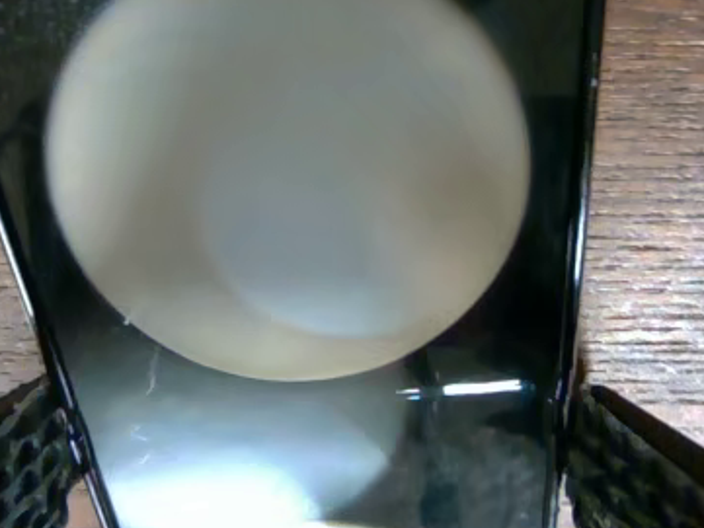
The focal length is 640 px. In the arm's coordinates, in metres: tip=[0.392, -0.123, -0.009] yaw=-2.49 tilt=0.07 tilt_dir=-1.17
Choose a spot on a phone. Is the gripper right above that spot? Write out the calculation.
Phone: at (400, 452)
Where the gripper would land: (329, 412)
Offset right in the image: about 0.011 m
Offset up in the image: about -0.008 m
Image right, in the arm's axes = (cos(yaw), sin(yaw)) = (cos(-2.49), sin(-2.49)) = (-0.795, -0.606)
Image up, in the arm's axes = (-sin(yaw), cos(yaw)) = (0.606, -0.795)
Move = offset right * image right + offset up * image up = 0.011 * (-0.795, -0.606) + (-0.008) * (0.606, -0.795) = (-0.014, 0.000) m
Target = tip + move = (0.392, -0.123) + (-0.014, 0.000) = (0.378, -0.123) m
Distance to move = sqrt((-0.014)^2 + 0.000^2) = 0.014 m
Lined up (within 0.02 m)? 0.014 < 0.02, so yes
